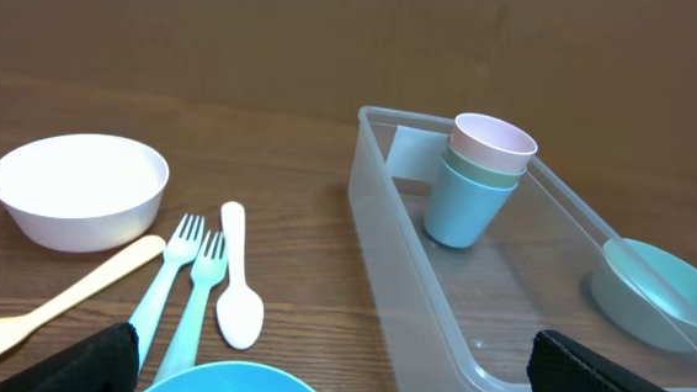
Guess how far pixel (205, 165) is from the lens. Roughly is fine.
roughly 44 cm
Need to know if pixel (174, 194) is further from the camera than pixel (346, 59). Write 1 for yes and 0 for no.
0
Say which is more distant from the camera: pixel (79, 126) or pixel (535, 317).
pixel (79, 126)
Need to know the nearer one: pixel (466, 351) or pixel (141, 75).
pixel (466, 351)
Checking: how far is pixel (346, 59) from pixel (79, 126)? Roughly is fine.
roughly 35 cm
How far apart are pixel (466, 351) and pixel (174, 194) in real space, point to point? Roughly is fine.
roughly 31 cm
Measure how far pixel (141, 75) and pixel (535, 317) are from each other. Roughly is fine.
roughly 56 cm
